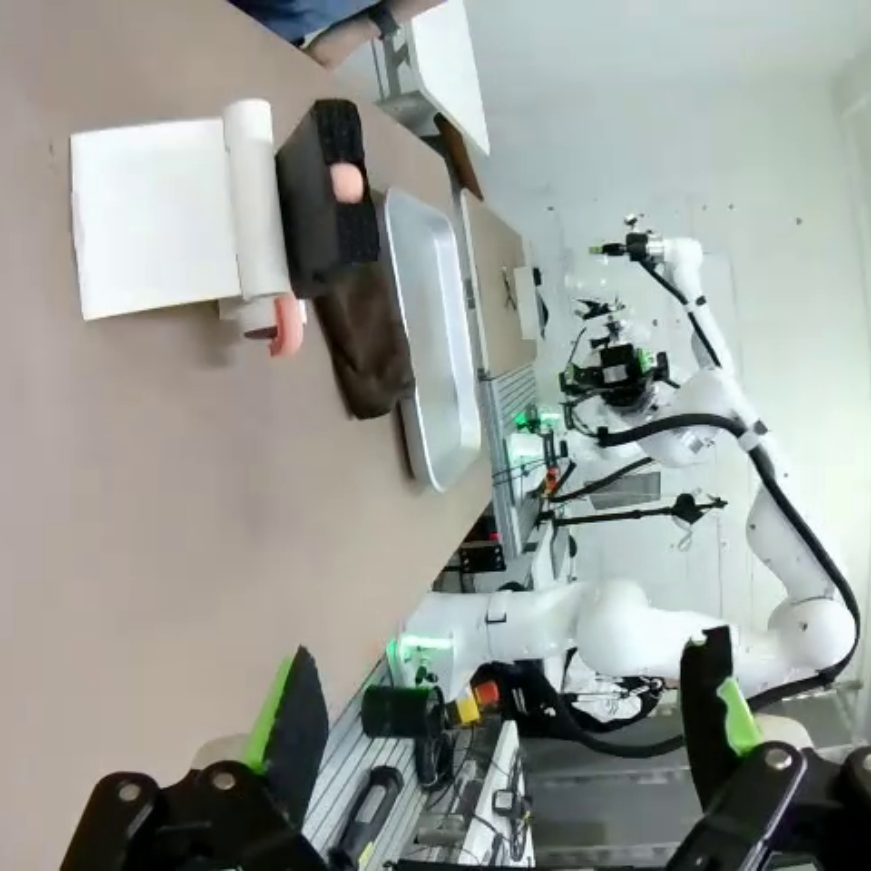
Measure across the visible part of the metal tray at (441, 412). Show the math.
Actual span: about 37.8 cm
Opposite edges: (414, 197), (449, 488)
Span in pixels = sqrt((449 - 414)^2 + (488 - 197)^2) = 293 px
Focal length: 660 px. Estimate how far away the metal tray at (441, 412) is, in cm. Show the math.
Distance from the camera = focal length * actual span / span in pixels = 660 * 37.8 / 293 = 85.1 cm
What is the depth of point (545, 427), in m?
2.57
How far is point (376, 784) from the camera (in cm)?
85.4
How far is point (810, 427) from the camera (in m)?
3.54
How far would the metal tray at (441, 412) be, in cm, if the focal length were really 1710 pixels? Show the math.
Distance from the camera = focal length * actual span / span in pixels = 1710 * 37.8 / 293 = 220.6 cm
